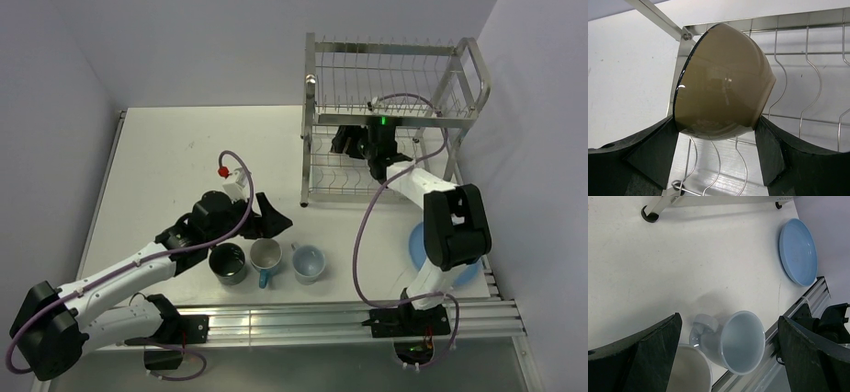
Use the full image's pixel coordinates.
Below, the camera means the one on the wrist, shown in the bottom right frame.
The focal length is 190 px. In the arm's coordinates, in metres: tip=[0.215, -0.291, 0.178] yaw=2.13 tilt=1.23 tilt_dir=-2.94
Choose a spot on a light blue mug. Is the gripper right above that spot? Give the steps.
Light blue mug: at (739, 341)
Going straight down, the gripper lands at: (649, 324)
Gap right in the image: about 0.123 m
Gap up in the image: about -0.023 m
Image right, in the arm's axes = (cos(yaw), sin(yaw)) = (cos(2.13), sin(2.13)) = (-0.531, 0.848)
Image up, in the arm's axes = (-sin(yaw), cos(yaw)) = (-0.848, -0.531)
Move = gap right * image right + gap up * image up = 0.123 * (-0.531, 0.848) + (-0.023) * (-0.848, -0.531) = (-0.046, 0.117) m
Target = tip + move = (0.215, -0.291) + (-0.046, 0.117) = (0.169, -0.174) m
Distance to move = sqrt((-0.046)^2 + 0.117^2) = 0.126 m
Lined up (within 0.02 m)? 0.126 >= 0.02, so no
